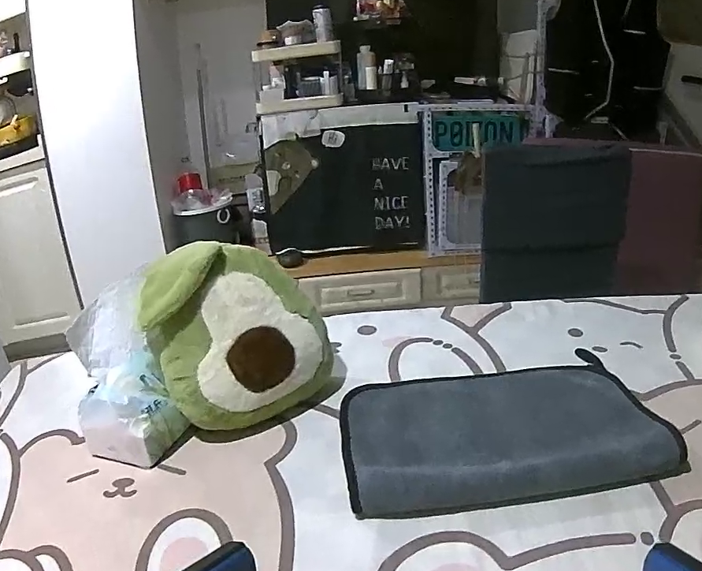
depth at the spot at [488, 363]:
641 mm
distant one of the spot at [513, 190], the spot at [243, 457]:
the spot at [513, 190]
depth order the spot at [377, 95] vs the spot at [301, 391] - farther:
the spot at [377, 95]
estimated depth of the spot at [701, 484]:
426 mm
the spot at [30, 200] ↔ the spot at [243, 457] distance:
2090 mm
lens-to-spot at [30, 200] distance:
2142 mm
